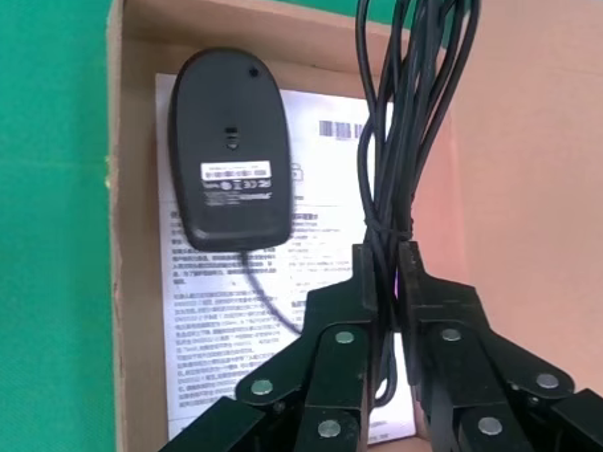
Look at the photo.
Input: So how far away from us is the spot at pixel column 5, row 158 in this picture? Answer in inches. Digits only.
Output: 10.7
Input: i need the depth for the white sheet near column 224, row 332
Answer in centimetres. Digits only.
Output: 29.7
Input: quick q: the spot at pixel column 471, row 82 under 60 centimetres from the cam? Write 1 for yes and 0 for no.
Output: 1
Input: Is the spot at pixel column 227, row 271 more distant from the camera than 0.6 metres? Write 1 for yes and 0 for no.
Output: 0
